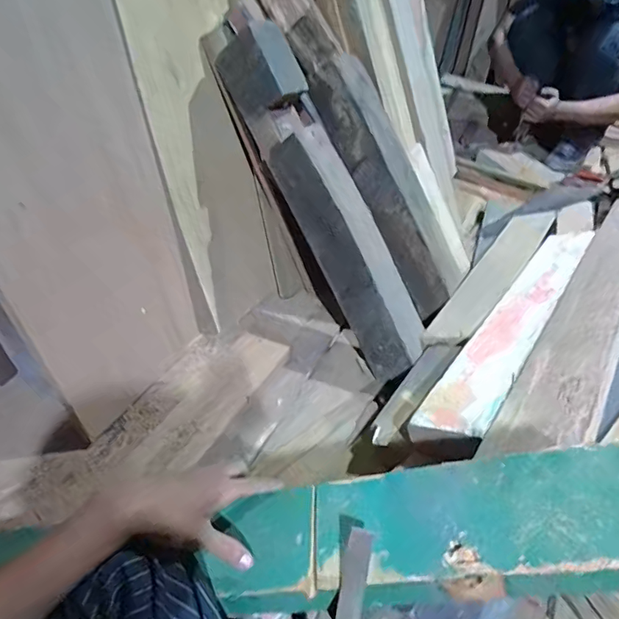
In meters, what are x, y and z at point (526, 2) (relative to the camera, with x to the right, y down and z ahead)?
(0.697, -0.988, 1.512)

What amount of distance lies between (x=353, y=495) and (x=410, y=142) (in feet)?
2.722

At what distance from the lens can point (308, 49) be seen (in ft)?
2.946

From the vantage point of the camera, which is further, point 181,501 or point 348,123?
point 348,123

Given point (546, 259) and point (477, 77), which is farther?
point (477, 77)

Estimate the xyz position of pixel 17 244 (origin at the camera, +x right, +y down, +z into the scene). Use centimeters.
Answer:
(-47.2, -10.5, 75.9)

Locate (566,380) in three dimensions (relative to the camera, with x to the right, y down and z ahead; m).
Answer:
(0.347, 0.096, 0.634)

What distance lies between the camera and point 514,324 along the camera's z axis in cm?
80.6

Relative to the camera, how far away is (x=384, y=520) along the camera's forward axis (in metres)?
0.439

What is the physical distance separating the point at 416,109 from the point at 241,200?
1.504 ft

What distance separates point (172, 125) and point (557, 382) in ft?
2.479

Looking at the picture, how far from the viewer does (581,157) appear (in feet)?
5.379

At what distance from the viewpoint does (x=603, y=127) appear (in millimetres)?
1581

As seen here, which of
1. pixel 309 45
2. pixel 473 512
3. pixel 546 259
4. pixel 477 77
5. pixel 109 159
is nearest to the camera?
pixel 473 512

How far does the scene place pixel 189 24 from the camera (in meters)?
0.766

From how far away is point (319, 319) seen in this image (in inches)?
42.44

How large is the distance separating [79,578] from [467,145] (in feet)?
5.683

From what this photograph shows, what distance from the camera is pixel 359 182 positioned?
3.113 ft

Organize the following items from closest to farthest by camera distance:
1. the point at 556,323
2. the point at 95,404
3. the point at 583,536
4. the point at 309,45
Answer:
1. the point at 583,536
2. the point at 556,323
3. the point at 309,45
4. the point at 95,404

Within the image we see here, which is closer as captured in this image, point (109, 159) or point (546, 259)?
point (109, 159)

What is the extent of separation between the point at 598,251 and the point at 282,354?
703 millimetres

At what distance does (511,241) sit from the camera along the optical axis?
1.148 m

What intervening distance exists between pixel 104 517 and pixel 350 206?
0.632 metres
